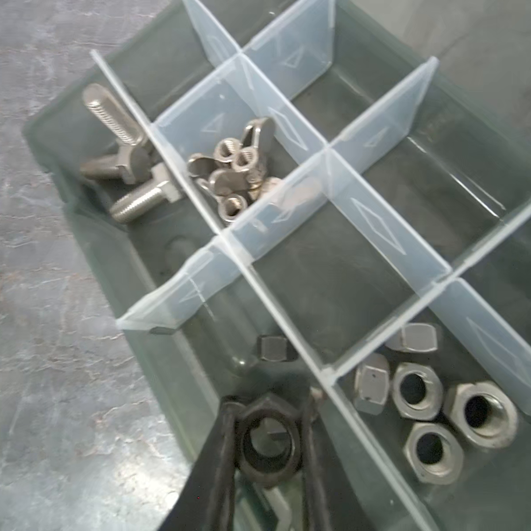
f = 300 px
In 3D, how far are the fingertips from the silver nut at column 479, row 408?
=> Approx. 110 mm.
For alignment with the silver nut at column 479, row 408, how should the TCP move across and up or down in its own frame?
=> Right: 100 mm, down: 32 mm.
